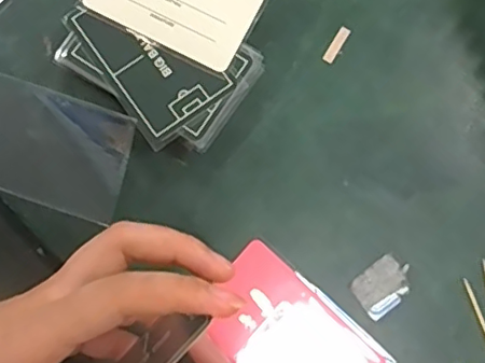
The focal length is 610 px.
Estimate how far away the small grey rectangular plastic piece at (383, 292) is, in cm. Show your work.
Opposite edges: (359, 304), (408, 266)
Actual span ≈ 3.1 cm
Span in pixels = √((408 - 359)² + (304 - 266)²) = 62 px
Depth = focal length · actual span / span in pixels = 610 · 3.1 / 62 = 30.5 cm
